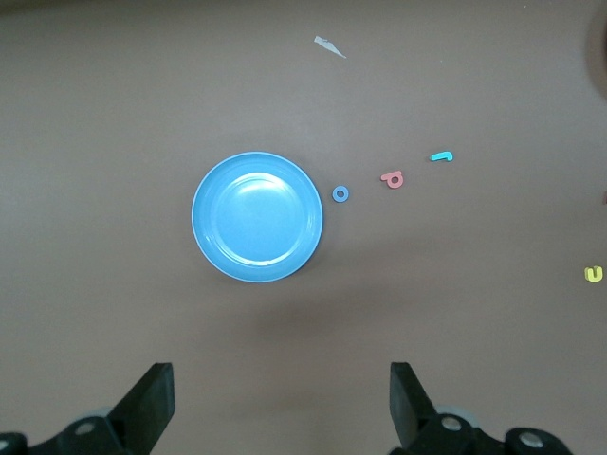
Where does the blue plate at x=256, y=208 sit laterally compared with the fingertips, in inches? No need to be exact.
3 inches to the left

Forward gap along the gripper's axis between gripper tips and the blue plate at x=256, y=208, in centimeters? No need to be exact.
Roughly 41 centimeters

